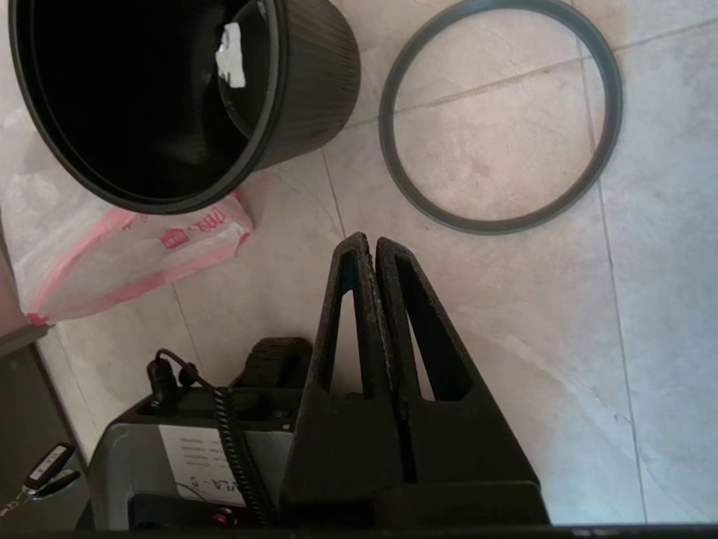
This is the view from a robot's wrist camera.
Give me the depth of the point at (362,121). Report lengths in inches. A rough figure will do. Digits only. 23
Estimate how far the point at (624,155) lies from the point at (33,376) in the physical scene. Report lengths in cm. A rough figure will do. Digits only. 103
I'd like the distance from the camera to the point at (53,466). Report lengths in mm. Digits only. 508
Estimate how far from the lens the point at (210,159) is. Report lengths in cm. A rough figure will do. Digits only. 54
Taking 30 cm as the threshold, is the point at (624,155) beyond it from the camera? Yep
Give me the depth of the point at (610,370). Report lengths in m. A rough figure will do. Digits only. 0.58
